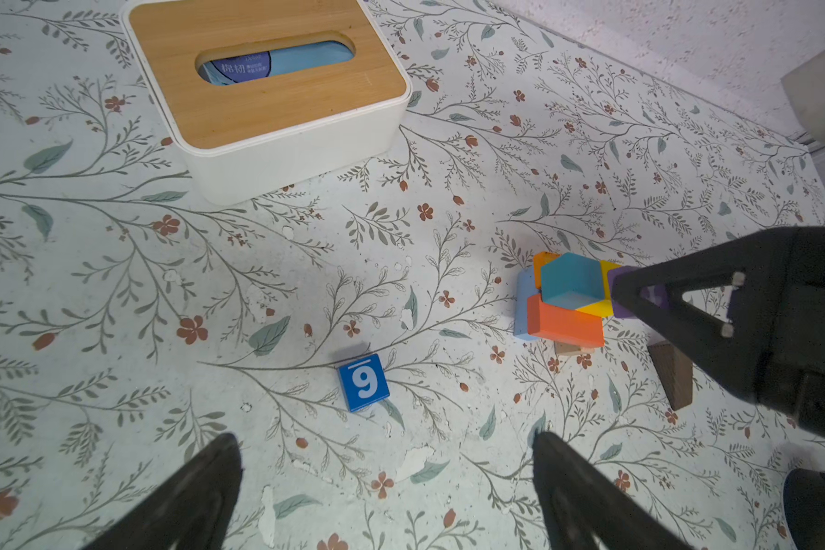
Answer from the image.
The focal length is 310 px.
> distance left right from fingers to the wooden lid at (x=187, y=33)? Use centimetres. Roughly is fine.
About 13 centimetres left.
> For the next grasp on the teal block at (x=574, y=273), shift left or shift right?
Right, judging by the image.
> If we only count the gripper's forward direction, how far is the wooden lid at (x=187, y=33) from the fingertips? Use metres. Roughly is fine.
Something like 0.20 metres.
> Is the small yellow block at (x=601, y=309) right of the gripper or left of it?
Confirmed: right.
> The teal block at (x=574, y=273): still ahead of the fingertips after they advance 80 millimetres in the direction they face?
Yes.
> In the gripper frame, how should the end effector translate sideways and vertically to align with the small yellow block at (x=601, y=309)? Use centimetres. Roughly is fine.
You'd move 17 centimetres right and 4 centimetres down.
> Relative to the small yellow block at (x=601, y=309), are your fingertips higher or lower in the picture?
The fingertips are lower in the picture.
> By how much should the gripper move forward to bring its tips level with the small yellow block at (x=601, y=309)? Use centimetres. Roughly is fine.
It's 14 centimetres.
